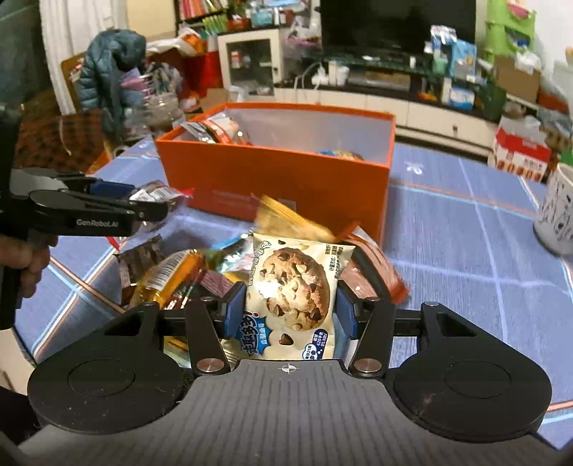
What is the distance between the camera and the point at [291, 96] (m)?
1.50 m.
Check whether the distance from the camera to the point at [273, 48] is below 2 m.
Yes.
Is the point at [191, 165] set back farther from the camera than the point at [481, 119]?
No.
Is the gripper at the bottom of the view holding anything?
Yes, it is holding a snack packet with a picture of a cookie on it.
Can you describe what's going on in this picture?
A black gripper holds a cookie packet above a table with a blue striped cloth, where more snack packets lie in front of an orange box, while a person's hand holds another gripper at the left.
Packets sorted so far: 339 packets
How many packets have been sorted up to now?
339 packets
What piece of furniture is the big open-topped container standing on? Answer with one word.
Table
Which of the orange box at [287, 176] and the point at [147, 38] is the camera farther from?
The point at [147, 38].
